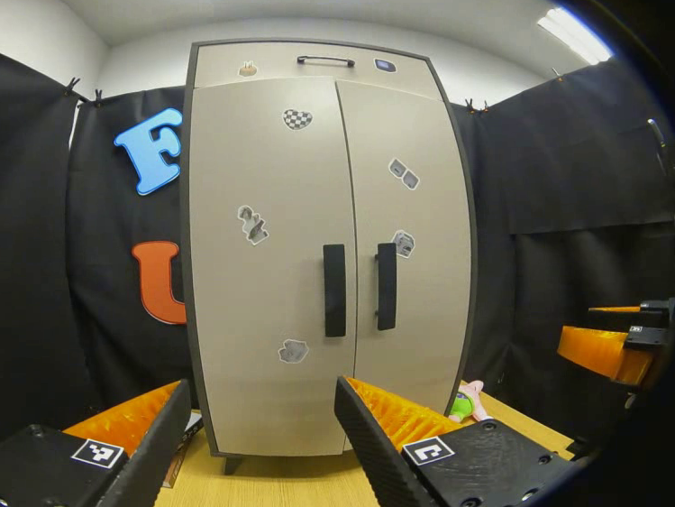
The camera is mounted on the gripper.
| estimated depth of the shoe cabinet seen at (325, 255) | 43.8 centimeters |
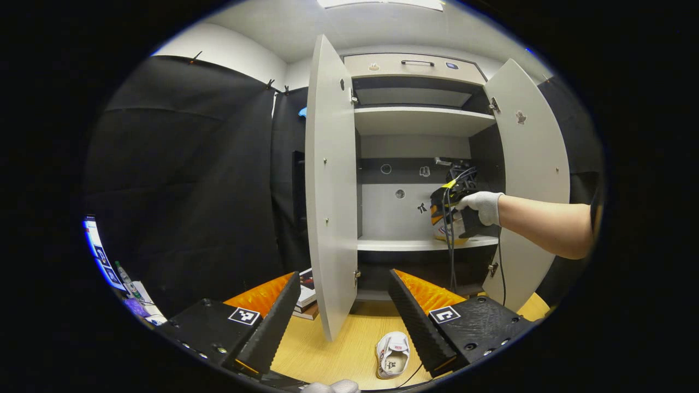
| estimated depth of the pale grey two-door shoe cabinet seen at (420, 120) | 46.6 centimeters |
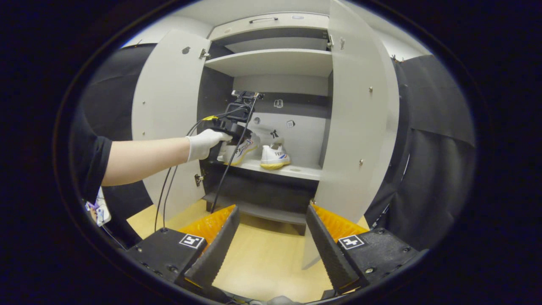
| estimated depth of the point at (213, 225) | 9.9 centimeters |
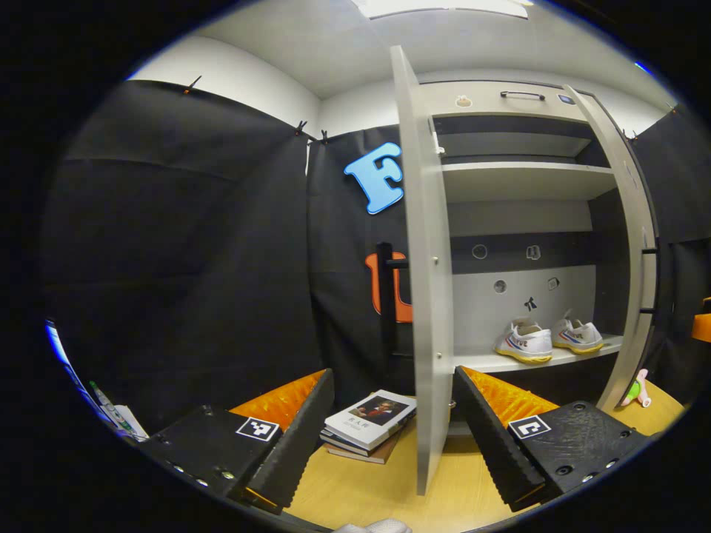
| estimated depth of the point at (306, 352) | 102.2 centimeters |
